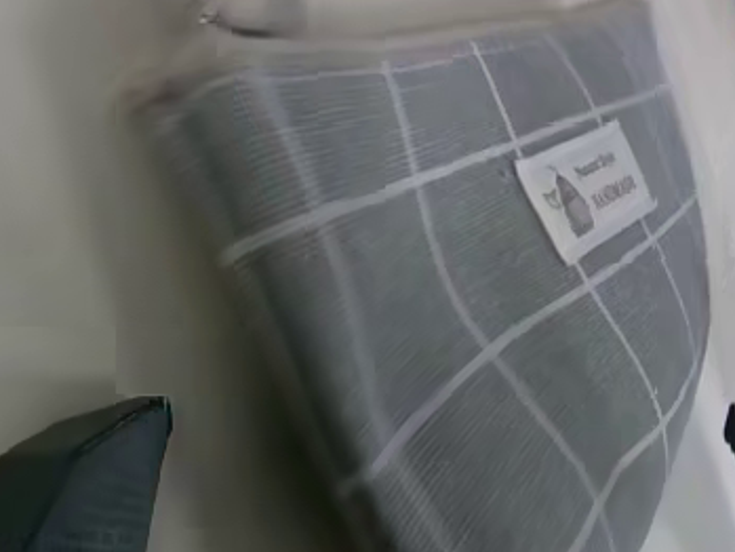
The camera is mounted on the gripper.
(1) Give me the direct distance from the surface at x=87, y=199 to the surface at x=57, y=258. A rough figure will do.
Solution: I get 10 mm.
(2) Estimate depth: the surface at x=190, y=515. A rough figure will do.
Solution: Estimated at 104 mm.
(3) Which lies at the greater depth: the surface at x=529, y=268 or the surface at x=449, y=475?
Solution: The surface at x=529, y=268 is more distant.
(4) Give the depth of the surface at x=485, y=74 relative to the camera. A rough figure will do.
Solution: Roughly 151 mm.
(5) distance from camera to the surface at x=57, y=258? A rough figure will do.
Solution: The camera is 104 mm from the surface at x=57, y=258.
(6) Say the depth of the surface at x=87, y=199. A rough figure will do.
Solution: The depth is 109 mm.
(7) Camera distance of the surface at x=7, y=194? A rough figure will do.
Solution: 102 mm from the camera.
